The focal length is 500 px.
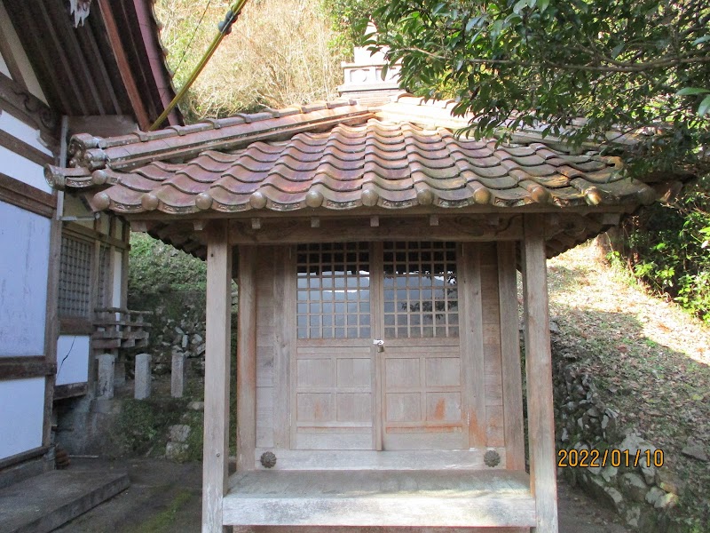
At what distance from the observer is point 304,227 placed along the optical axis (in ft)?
13.8

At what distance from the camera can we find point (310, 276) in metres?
5.00

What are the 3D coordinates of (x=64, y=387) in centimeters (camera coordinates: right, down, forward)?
(-434, 181, 753)

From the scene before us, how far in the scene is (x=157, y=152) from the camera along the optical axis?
4.37 m

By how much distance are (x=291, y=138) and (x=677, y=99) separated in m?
3.34

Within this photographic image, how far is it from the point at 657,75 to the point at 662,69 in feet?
0.44

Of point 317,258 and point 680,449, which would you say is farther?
point 680,449

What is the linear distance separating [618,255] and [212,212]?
10818 mm

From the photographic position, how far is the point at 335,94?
655 inches

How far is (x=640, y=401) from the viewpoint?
6.95 metres

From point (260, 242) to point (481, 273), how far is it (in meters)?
2.14

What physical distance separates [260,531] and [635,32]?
4.89 metres

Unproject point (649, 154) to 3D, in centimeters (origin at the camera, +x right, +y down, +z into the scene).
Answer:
(219, -83, 375)

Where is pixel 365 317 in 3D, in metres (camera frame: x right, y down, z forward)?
(0.10, 0.50, 4.92)

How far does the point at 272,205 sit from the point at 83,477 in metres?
4.75

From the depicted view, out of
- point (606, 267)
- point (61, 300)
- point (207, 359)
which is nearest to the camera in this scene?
point (207, 359)

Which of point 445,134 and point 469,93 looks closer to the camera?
point 469,93

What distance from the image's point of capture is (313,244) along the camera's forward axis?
502 centimetres

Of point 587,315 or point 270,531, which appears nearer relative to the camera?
point 270,531

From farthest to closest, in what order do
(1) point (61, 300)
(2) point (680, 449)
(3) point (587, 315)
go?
(3) point (587, 315) > (1) point (61, 300) > (2) point (680, 449)

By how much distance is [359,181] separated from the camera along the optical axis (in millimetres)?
3801

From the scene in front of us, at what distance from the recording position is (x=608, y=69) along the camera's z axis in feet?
10.7

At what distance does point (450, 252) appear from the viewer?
4.98m
